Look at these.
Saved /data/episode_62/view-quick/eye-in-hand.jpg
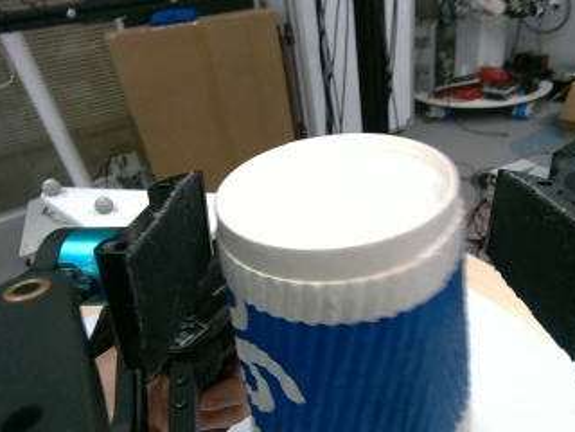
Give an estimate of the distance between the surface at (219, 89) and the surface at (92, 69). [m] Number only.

0.86

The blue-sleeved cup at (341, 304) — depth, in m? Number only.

0.07

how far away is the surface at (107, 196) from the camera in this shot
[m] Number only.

0.17

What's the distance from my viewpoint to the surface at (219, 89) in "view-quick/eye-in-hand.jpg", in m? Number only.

1.84

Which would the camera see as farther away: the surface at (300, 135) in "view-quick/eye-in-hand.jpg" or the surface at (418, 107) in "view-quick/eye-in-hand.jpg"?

surface at (418, 107) in "view-quick/eye-in-hand.jpg"

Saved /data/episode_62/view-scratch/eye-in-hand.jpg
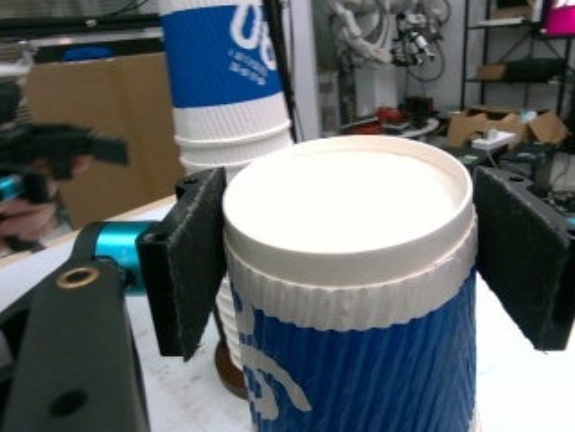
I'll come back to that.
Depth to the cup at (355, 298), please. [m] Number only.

0.07

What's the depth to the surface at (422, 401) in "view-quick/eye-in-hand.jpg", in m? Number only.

0.08

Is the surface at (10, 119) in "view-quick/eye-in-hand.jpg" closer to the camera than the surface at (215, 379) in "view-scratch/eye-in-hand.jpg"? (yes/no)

No

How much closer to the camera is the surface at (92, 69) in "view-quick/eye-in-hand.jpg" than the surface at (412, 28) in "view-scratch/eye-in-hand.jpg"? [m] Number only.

0.77

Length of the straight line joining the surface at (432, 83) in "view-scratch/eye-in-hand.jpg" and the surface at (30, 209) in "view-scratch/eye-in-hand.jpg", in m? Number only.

3.67

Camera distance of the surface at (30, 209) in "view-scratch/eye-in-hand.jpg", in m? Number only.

0.36

